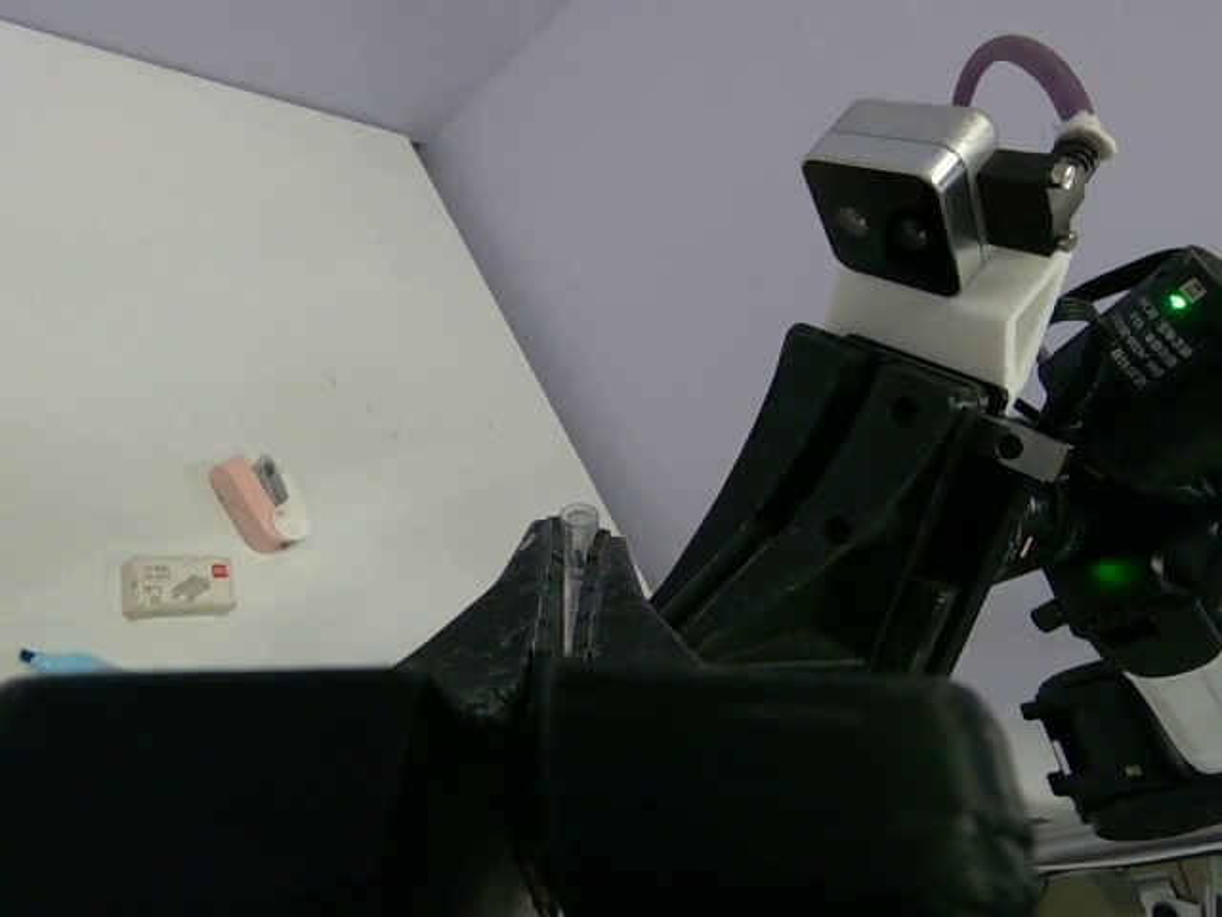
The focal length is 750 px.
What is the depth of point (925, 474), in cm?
18.2
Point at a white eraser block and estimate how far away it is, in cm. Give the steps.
Position in the image: (163, 587)
Opposite edges: (178, 558), (178, 616)
Size in pixels = 616 − 558 = 58 px
Actual size ≈ 3.2 cm
Depth = focal length × actual size ÷ size in pixels = 750 × 3.2 ÷ 58 = 41.4 cm
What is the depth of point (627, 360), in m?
0.850
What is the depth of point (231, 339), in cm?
53.7
